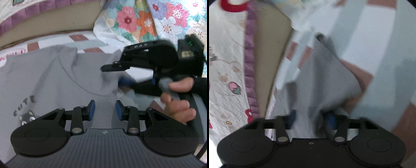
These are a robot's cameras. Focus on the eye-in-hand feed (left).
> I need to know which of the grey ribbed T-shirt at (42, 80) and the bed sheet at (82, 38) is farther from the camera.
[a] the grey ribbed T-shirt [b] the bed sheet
b
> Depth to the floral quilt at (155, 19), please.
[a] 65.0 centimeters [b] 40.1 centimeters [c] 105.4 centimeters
b
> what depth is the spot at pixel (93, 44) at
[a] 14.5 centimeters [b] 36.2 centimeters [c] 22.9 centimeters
b
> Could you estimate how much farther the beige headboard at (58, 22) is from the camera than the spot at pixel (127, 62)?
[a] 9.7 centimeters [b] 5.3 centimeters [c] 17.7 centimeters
c
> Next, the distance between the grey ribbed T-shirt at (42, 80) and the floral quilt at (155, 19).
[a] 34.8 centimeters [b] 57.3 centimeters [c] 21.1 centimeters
b
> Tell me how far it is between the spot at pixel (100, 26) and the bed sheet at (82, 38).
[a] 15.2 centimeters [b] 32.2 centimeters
a
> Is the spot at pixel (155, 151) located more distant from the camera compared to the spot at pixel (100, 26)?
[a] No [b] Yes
a
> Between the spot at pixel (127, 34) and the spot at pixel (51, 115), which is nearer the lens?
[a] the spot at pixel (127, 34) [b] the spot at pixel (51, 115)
b
